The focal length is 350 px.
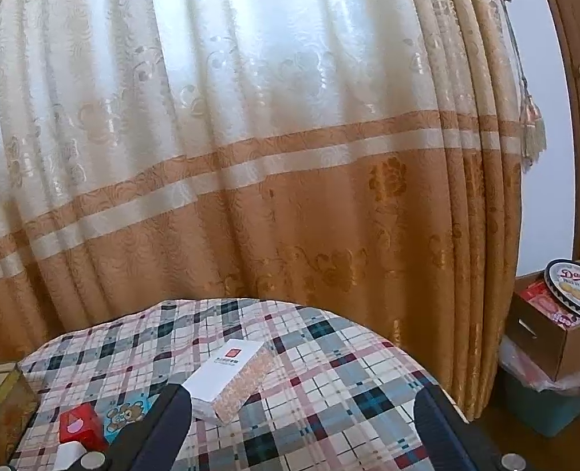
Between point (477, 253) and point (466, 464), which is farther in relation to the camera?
point (477, 253)

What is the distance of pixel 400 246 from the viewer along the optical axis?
26.49 inches

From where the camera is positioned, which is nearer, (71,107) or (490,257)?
(71,107)

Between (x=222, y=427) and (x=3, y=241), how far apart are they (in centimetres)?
47.1

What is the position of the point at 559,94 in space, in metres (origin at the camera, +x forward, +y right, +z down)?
(0.777, 0.797, -0.475)

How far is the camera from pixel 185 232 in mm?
460

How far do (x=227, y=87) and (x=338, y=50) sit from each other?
0.707ft

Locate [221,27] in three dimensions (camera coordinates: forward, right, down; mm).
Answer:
(451, -101, -313)

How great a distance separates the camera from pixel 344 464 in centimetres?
16.8

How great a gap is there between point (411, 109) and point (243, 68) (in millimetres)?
280

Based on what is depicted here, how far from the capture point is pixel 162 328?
0.39 m

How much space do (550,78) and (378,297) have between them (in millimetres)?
857

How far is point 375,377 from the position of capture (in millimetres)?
234

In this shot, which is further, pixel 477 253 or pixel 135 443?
pixel 477 253

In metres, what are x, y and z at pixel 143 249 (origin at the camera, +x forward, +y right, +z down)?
(0.481, -0.212, 0.015)

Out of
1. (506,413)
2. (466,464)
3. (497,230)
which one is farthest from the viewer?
(506,413)

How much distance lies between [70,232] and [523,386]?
0.96 m

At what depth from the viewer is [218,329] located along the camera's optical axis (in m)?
0.36

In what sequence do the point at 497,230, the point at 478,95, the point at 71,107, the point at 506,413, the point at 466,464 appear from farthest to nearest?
the point at 506,413 → the point at 497,230 → the point at 478,95 → the point at 71,107 → the point at 466,464

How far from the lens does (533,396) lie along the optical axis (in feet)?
2.17

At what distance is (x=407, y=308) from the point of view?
2.298 feet

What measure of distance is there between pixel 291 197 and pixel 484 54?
0.45 m

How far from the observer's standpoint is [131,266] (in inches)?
18.78
